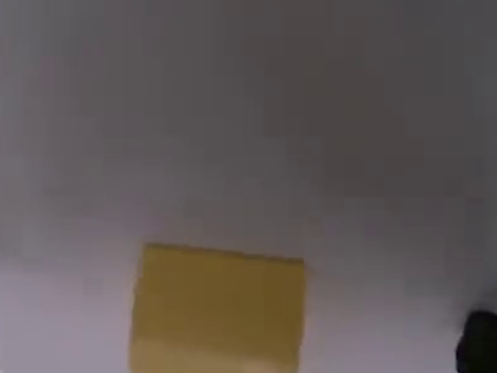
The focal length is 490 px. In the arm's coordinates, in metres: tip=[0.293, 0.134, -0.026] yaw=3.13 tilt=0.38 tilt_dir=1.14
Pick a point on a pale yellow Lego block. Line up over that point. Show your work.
Pale yellow Lego block: pixel (217, 314)
Spot straight below the gripper: (228, 343)
Error right in the picture ≈ -0.002 m
Error up in the picture ≈ 0.007 m
Picture right, in the arm's axes = (cos(yaw), sin(yaw)) = (cos(3.13), sin(3.13)) = (-1.000, 0.012)
Picture up, in the arm's axes = (-sin(yaw), cos(yaw)) = (-0.012, -1.000)
Move = error right × picture right + error up × picture up = -0.002 × (-1.000, 0.012) + 0.007 × (-0.012, -1.000) = (0.002, -0.007) m
Target = tip + move = (0.293, 0.134) + (0.002, -0.007) = (0.295, 0.127) m
Length of the move = √(0.002² + (-0.007)²) = 0.007 m
Lined up before moving (within 0.02 m)? 0.007 < 0.02, so yes
